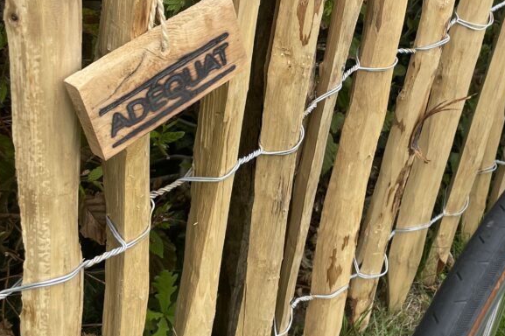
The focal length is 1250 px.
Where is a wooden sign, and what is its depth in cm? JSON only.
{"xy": [157, 74], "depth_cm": 65.7}
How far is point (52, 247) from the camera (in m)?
0.683
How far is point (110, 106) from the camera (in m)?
0.640
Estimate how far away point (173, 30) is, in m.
0.661
